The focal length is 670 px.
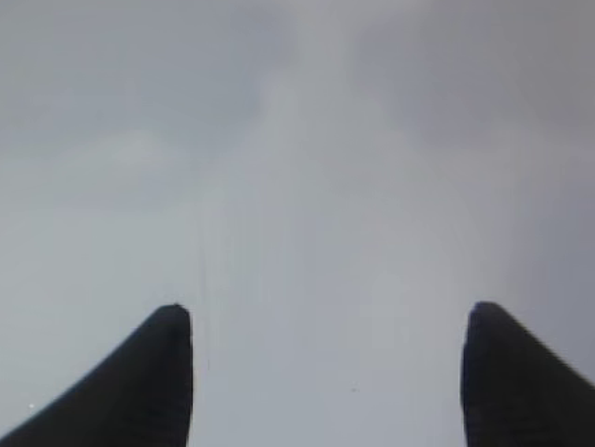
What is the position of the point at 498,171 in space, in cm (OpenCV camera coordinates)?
(7.1, -1.8, 23.4)

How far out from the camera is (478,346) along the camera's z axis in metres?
0.110

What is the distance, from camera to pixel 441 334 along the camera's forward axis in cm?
24.4

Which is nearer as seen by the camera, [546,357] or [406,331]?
[546,357]

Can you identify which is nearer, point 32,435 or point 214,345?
point 32,435

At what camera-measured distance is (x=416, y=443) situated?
25.2cm

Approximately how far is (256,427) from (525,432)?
6.53 inches

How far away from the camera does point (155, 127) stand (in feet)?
0.723

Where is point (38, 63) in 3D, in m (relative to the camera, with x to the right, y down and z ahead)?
(-0.082, -0.051, 0.213)

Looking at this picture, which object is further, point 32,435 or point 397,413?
point 397,413

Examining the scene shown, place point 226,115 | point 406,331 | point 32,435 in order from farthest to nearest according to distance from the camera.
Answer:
point 406,331
point 226,115
point 32,435

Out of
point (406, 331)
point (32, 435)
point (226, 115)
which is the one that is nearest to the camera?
point (32, 435)

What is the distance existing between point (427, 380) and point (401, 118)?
95 mm

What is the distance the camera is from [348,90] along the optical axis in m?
0.224

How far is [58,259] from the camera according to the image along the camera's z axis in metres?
0.227

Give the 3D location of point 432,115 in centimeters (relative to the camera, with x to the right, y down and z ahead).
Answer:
(4.7, -3.7, 22.8)

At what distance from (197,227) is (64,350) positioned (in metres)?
0.060

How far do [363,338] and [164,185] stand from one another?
0.088 metres

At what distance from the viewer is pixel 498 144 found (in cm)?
23.2

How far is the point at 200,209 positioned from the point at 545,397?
0.512ft

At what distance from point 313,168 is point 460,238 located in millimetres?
58

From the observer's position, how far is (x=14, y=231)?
22.3cm

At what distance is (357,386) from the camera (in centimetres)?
24.5
